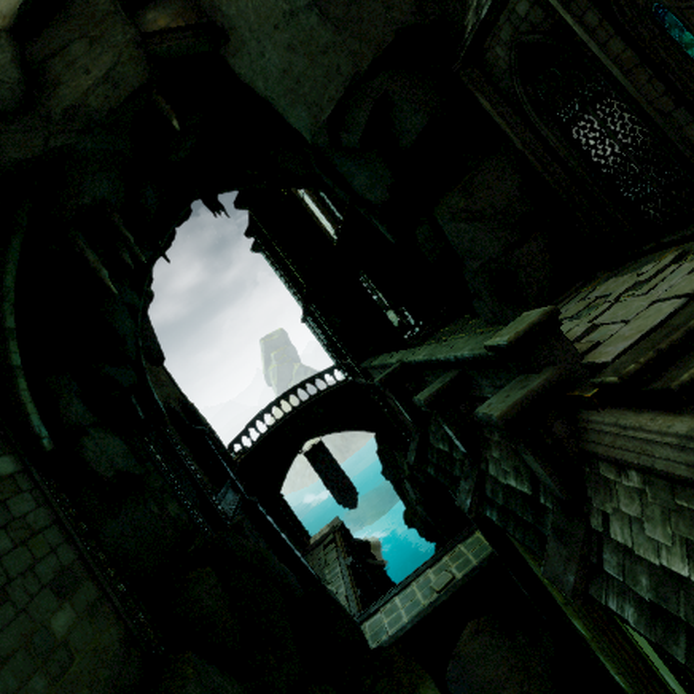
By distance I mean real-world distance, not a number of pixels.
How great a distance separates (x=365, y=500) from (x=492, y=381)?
6597 cm

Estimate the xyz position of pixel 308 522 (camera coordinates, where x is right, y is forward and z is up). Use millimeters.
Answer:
(-6190, 75624, -24598)

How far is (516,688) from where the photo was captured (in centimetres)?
2115

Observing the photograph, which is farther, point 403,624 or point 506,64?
point 403,624

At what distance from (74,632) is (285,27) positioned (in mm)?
13267

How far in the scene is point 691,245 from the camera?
9492 millimetres

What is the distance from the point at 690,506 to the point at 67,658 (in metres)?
9.54

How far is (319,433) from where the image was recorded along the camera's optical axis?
31530 mm

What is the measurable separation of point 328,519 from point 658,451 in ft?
235

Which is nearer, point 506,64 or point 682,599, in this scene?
point 682,599

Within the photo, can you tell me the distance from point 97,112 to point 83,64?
1208 mm

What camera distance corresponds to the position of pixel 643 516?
20.7ft

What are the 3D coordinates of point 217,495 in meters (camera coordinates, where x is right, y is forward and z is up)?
(-6.06, 23.51, -6.63)

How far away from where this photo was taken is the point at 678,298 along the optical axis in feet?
25.2

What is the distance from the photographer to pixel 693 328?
6673 millimetres

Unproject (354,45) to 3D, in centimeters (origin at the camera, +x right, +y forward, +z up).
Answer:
(12, 1101, 691)

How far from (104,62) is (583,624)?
1658 centimetres

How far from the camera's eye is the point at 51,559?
9927 millimetres

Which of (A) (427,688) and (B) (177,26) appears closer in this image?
(B) (177,26)

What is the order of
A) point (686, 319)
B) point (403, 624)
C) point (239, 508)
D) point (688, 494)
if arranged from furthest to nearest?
point (239, 508), point (403, 624), point (686, 319), point (688, 494)

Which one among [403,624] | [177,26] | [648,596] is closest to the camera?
[648,596]

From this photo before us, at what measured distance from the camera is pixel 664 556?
6.03 m

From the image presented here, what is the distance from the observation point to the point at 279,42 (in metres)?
11.5
